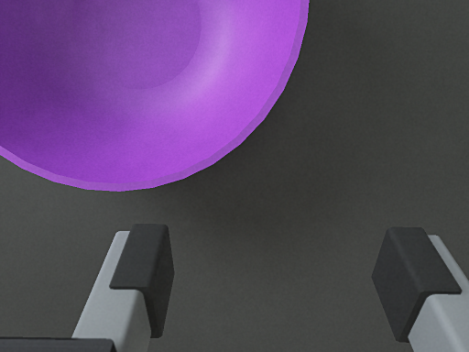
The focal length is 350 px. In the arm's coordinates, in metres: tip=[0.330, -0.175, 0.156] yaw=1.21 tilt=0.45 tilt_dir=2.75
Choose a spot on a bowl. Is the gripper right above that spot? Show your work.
Bowl: pixel (138, 84)
Where the gripper would land: (255, 193)
Offset right in the picture ≈ -0.056 m
Offset up in the picture ≈ 0.053 m
Picture right, in the arm's axes = (cos(yaw), sin(yaw)) = (cos(1.21), sin(1.21)) = (0.353, 0.936)
Picture up, in the arm's axes = (-sin(yaw), cos(yaw)) = (-0.936, 0.353)
Move = offset right × picture right + offset up × picture up = -0.056 × (0.353, 0.936) + 0.053 × (-0.936, 0.353) = (-0.069, -0.034) m
Goal = tip + move = (0.330, -0.175) + (-0.069, -0.034) = (0.261, -0.209) m
Length of the move = √((-0.069)² + (-0.034)²) = 0.077 m
Lined up (within 0.02 m)? 0.077 ≥ 0.02, so no
